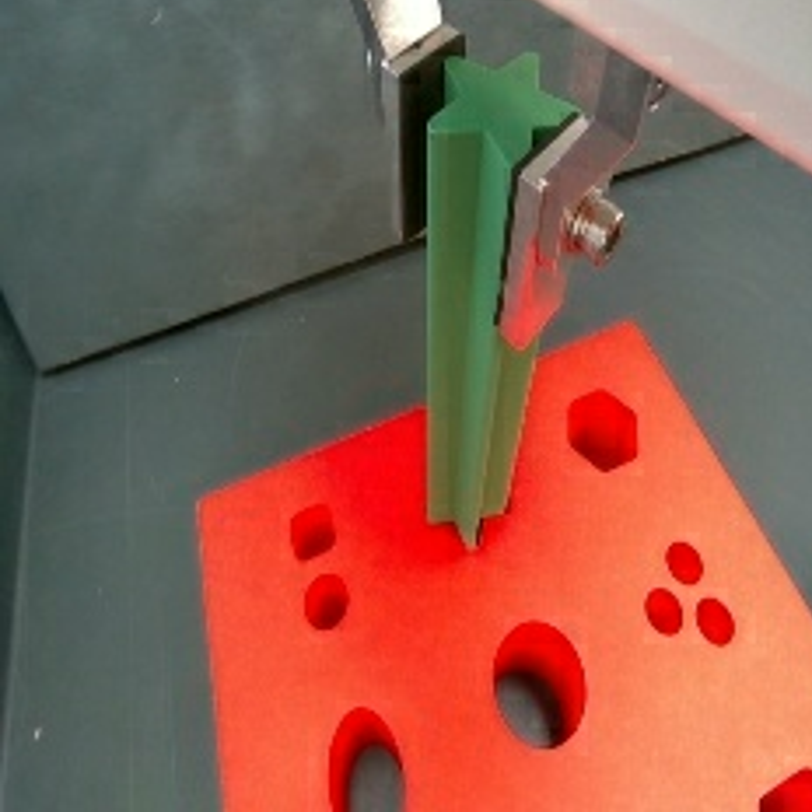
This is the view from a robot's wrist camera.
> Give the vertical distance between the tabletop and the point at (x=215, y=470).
0 mm
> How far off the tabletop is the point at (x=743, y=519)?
49 mm
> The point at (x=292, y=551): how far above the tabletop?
49 mm
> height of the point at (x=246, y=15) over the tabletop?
105 mm
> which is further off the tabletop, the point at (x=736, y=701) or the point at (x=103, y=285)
the point at (x=736, y=701)
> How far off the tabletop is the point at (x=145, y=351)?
0 mm
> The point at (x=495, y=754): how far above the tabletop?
49 mm
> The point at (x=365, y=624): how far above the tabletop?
49 mm
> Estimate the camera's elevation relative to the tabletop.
268 mm
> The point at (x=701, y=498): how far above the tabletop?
49 mm
